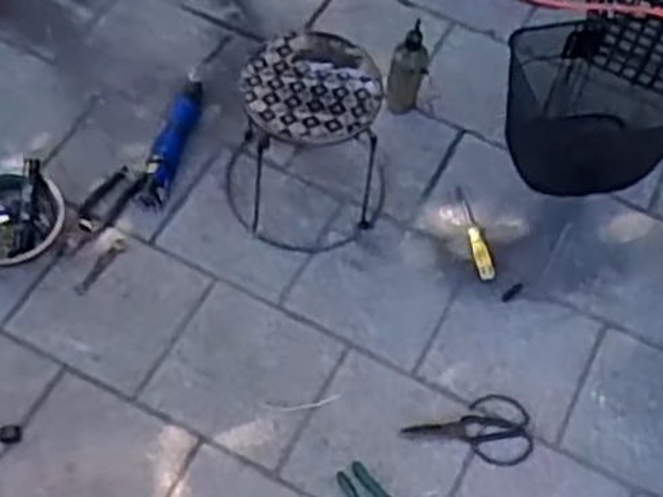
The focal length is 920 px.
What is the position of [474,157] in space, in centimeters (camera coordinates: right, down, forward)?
(26.4, -16.8, 168.8)

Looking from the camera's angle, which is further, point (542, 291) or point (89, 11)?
point (89, 11)

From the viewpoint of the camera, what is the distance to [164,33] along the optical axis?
1780mm

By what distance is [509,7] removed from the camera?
1.832 m

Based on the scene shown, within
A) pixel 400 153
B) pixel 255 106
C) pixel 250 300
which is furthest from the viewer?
pixel 400 153

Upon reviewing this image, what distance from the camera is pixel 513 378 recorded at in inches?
58.45

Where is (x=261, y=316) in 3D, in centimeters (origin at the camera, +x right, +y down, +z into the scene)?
(-11.5, 11.2, 151.3)

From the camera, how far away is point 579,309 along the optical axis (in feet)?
5.066

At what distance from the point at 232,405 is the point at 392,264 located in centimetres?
36.3

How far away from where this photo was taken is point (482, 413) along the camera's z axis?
145.8 cm

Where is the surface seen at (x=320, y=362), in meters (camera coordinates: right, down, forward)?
(-0.017, 0.184, 1.483)

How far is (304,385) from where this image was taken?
145.9 cm

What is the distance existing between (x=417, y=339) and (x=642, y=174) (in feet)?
1.700

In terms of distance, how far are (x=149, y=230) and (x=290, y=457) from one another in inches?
18.38

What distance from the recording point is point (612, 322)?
1550 mm

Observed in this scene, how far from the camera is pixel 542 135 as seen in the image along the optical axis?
5.459 feet

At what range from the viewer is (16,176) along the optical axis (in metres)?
1.540

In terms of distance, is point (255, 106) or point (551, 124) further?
point (551, 124)

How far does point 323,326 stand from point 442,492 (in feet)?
1.069

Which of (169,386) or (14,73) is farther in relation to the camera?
(14,73)

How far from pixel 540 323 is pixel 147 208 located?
696 millimetres

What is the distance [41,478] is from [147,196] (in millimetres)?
501

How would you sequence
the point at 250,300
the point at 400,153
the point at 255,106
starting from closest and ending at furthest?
the point at 255,106
the point at 250,300
the point at 400,153
